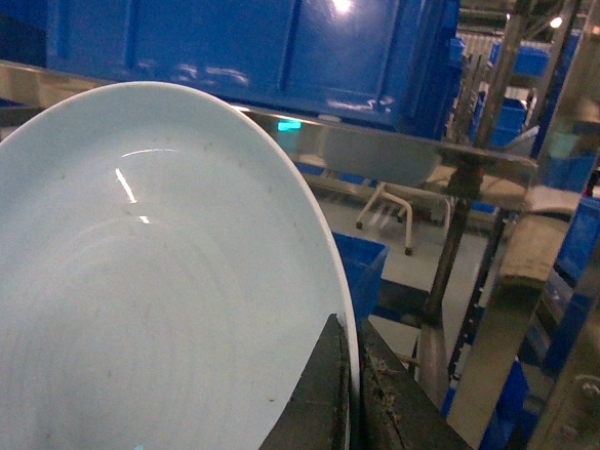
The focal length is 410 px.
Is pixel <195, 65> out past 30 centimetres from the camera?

Yes

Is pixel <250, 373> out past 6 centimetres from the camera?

Yes

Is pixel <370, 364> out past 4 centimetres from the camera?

Yes

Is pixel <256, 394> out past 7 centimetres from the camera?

Yes

